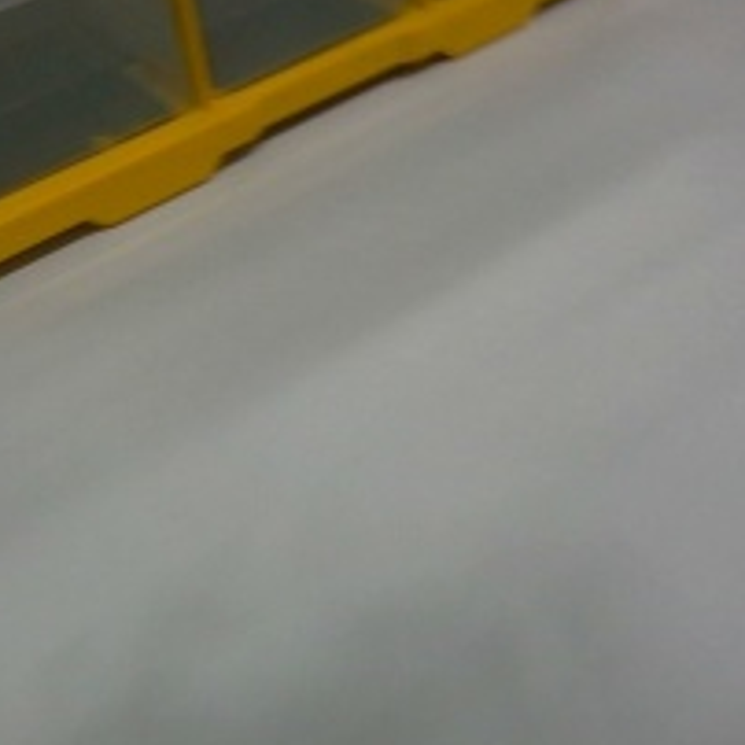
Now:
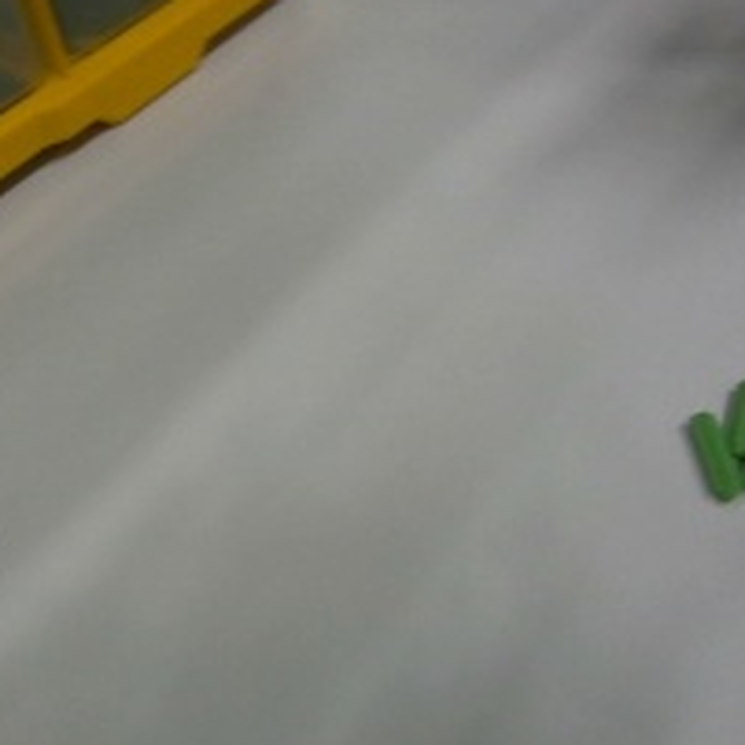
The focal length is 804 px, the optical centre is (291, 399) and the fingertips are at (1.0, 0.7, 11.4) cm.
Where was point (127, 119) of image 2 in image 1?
[463, 55]
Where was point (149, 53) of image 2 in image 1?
[491, 3]
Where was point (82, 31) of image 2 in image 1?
out of view
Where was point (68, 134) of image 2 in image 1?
[416, 57]
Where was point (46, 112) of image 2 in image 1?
[405, 33]
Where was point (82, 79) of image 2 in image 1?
[438, 12]
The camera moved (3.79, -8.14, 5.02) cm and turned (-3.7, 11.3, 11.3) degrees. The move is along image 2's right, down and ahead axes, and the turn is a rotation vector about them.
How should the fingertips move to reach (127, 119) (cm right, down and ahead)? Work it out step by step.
Same point in image 1: (463, 55)
Lens distortion: small
Corrected for the turn = (463, 55) rotated by (3.7, -11.3, -11.3) degrees = (229, -15)
Disparity in y = -15 - 119 = -134 px
Pixels from centre = -15 - 399 = -414 px
Depth = (focal length · move down - pixels from centre · move ahead) / disparity = (804 · (-8.14) - (-414) · 5.02) / (-134) = (-6544.56 - (-2078.28)) / (-134) = -4466.28 / (-134) = 33.3 cm
Right of the camera = (x - centre x) · depth / focal length = (127 - 291) · 33.3 / 804 = -6.8 cm
Down from the camera = (y - centre y) · depth / focal length = (119 - 399) · 33.3 / 804 = -11.6 cm
Offset = (right, down, depth) - fingertips = (-6.8, -11.6, 33.3) - (1.0, 0.7, 11.4) = (-7.8, -12.3, 21.9) cm
If I closed now, would that point be between the fingertips? no
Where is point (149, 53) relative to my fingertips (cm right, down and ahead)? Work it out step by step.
Same point in image 1: (491, 3)
Lens distortion: small
Corrected for the turn = (491, 3) rotated by (3.7, -11.3, -11.3) degrees = (247, -72)
Disparity in y = -72 - 53 = -125 px
Pixels from centre = -72 - 399 = -471 px
Depth = (focal length · move down - pixels from centre · move ahead) / disparity = (804 · (-8.14) - (-471) · 5.02) / (-125) = (-6544.56 - (-2364.42)) / (-125) = -4180.14 / (-125) = 33.4 cm
Right of the camera = (x - centre x) · depth / focal length = (149 - 291) · 33.4 / 804 = -5.9 cm
Down from the camera = (y - centre y) · depth / focal length = (53 - 399) · 33.4 / 804 = -14.4 cm
Offset = (right, down, depth) - fingertips = (-5.9, -14.4, 33.4) - (1.0, 0.7, 11.4) = (-6.9, -15.1, 22.0) cm
If I closed now, would that point be between the fingertips? no
